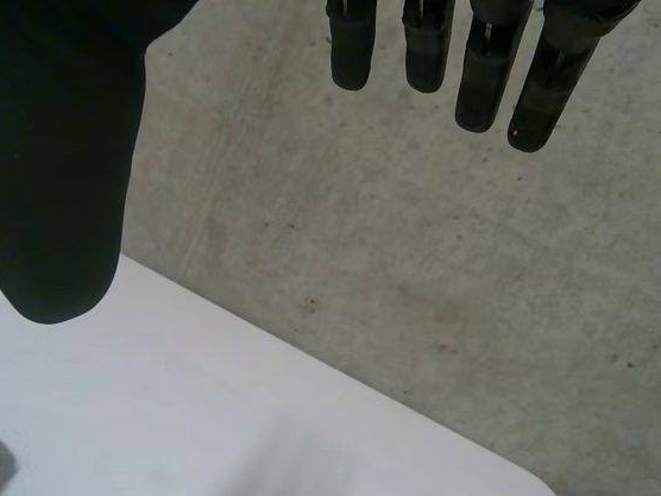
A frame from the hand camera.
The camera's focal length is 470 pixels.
**how far away is pixel [169, 393] from the camera in this shot
No need to be exact. Answer in a sentence.**
The camera depth at pixel [169, 393] is 0.50 m.

**Pixel [650, 198] to pixel [622, 374], how far? No need to be exact. Answer in a sentence.**
The estimated distance from pixel [622, 374] to pixel [650, 198] is 0.24 m.

**If I'm looking through this camera, how far away is pixel [132, 289]? No need to be exact. Answer in a sentence.**
Measured from the camera, pixel [132, 289] is 0.68 m away.

**Can you measure pixel [348, 131] to pixel [385, 280]? No need to be exact. Answer in a sentence.**
distance from pixel [348, 131] to pixel [385, 280] is roughly 0.22 m

**How distant is pixel [132, 289] from pixel [169, 393]? No need to be exact. Answer in a sentence.**
The straight-line distance between pixel [169, 393] and pixel [132, 289] is 0.23 m.

**i need the depth for pixel [279, 126]
No need to be exact. Answer in a sentence.**
Seen from the camera, pixel [279, 126] lies at a depth of 0.68 m.

